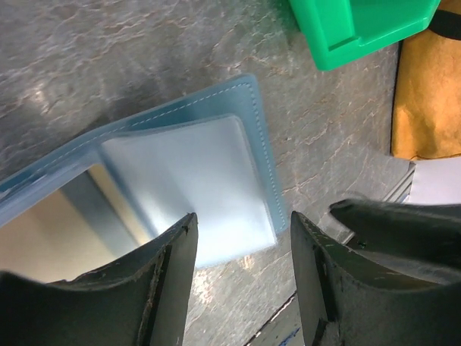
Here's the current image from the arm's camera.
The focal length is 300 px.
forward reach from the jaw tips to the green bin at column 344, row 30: 10.3 centimeters.
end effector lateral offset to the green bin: Right by 6.1 centimeters.
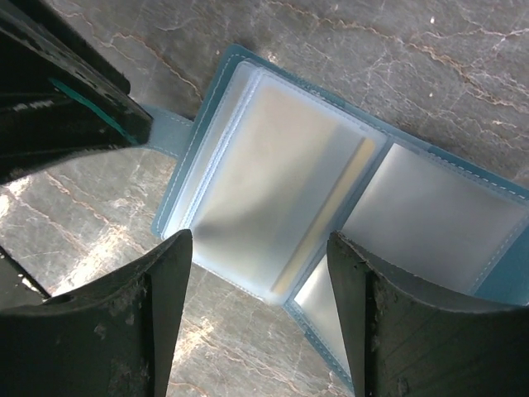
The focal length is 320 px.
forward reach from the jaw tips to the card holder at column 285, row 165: 2.1 centimeters.
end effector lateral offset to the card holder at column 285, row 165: Right by 1.2 centimeters.
